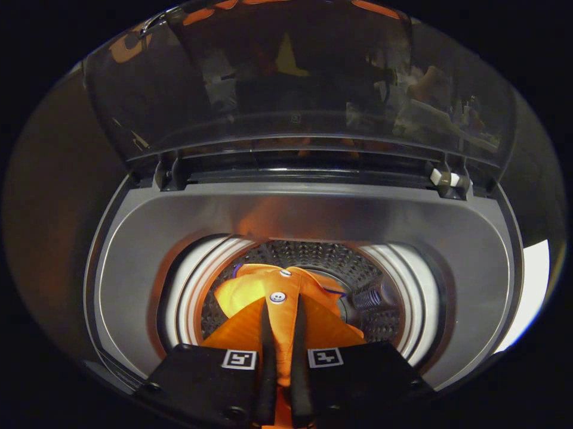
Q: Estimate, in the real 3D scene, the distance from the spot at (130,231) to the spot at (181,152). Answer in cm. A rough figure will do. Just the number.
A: 10
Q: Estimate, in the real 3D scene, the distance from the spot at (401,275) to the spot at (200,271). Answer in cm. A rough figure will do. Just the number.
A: 22
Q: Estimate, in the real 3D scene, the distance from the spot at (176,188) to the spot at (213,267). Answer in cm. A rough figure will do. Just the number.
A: 11
